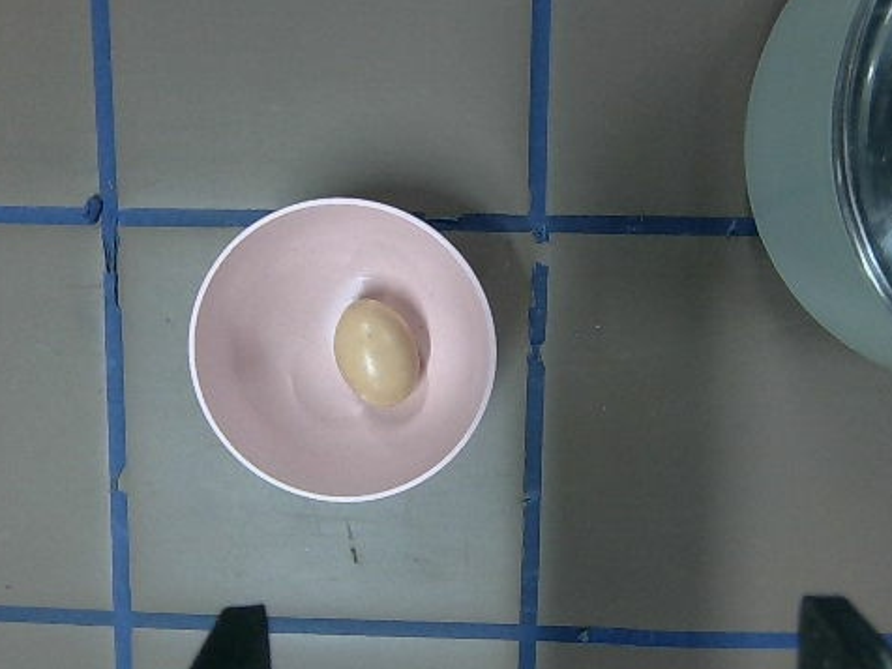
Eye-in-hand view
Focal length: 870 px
Query: I'm about to grab the egg. How wide is it? I need it in centimetres.
Result: Around 5.4cm, I'd say.
